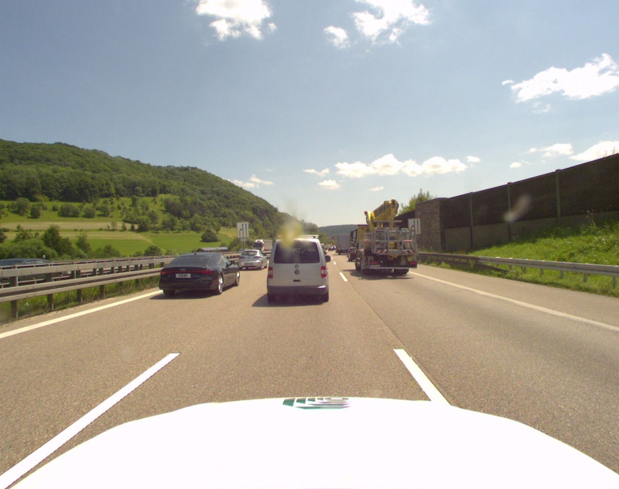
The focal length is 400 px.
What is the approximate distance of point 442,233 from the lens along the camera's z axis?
130 feet

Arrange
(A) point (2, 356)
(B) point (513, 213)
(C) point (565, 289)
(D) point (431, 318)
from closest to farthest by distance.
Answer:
(A) point (2, 356) → (D) point (431, 318) → (C) point (565, 289) → (B) point (513, 213)

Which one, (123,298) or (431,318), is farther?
(123,298)

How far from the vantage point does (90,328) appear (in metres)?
8.00

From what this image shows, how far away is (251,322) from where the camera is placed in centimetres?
839

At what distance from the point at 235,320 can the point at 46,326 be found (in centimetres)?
384

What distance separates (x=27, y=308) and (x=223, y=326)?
6097 mm

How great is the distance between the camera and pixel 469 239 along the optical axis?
34897 millimetres

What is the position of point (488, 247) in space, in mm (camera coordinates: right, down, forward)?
(14173, 205, 32082)

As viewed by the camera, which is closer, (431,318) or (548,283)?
(431,318)

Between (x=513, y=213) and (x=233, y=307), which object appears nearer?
(x=233, y=307)

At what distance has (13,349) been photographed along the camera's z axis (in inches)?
250

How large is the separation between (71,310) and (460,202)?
32.7m

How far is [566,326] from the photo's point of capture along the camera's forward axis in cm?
734

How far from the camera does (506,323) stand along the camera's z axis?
7.69m

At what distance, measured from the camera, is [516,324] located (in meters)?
7.60

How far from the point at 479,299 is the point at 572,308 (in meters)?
2.29

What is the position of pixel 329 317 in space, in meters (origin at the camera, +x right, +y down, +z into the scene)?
(0.42, 1.56, 8.78)

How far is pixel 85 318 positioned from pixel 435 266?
23848 mm

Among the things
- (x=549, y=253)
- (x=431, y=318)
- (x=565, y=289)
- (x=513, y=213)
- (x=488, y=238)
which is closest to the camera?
(x=431, y=318)

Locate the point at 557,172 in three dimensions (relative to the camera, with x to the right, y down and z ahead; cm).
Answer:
(1512, -430, 2465)

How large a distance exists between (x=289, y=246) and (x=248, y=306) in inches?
109

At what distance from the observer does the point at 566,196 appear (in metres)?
23.9
